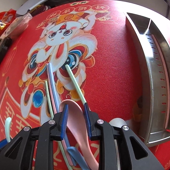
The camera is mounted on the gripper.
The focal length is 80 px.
Input: If I'm looking through this camera, how far away is the pink spoon at 77,118? Roughly is fine. Don't use digits.
Output: Twelve centimetres
Input: how far away is the surface at 115,136 from the camera in this shot
Roughly is fine. Don't use digits.
Output: Seven centimetres
Input: The surface at 142,112 is how far from the camera? Roughly is fine. Don't use digits.
Output: Eleven centimetres
